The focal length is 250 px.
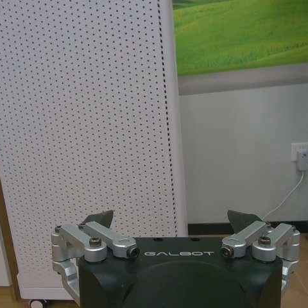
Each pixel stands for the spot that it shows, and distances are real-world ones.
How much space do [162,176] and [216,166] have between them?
1.860ft

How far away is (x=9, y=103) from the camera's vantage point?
2.350ft

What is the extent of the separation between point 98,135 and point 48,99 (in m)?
0.168

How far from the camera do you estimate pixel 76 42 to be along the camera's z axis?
0.656 metres

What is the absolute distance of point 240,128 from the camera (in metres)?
1.138

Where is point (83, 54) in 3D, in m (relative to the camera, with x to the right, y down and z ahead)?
(-0.182, -0.258, 0.659)

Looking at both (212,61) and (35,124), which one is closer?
(35,124)

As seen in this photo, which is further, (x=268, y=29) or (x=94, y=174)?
(x=268, y=29)

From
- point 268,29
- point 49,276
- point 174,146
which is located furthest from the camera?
point 268,29

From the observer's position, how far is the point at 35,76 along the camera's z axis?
689 mm

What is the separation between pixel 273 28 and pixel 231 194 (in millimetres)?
743

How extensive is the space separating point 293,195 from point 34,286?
1.120 meters

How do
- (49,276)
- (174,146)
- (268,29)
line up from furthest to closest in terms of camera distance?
1. (268,29)
2. (49,276)
3. (174,146)

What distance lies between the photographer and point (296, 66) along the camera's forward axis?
41.56 inches

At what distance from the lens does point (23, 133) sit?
2.384 feet

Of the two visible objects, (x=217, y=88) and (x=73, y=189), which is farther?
(x=217, y=88)

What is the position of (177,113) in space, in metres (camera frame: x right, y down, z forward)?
(0.065, -0.109, 0.682)

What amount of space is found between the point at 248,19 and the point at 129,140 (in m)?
0.791

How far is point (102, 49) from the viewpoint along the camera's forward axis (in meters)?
0.649

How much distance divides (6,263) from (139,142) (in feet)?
2.113

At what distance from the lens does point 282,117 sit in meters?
1.102

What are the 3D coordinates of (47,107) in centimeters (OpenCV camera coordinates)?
(-29.2, -12.6, 70.1)

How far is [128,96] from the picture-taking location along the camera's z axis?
662mm
